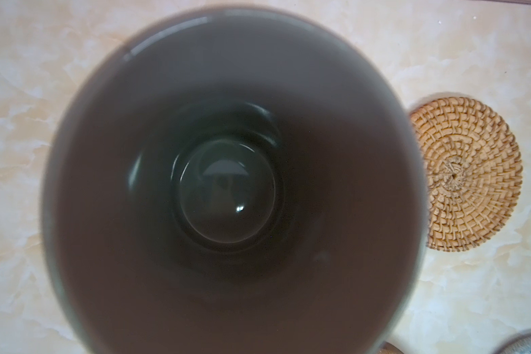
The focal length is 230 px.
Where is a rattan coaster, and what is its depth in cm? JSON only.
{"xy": [466, 139], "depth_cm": 17.1}
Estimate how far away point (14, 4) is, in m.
0.152
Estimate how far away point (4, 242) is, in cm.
15.4
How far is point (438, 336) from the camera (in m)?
0.178
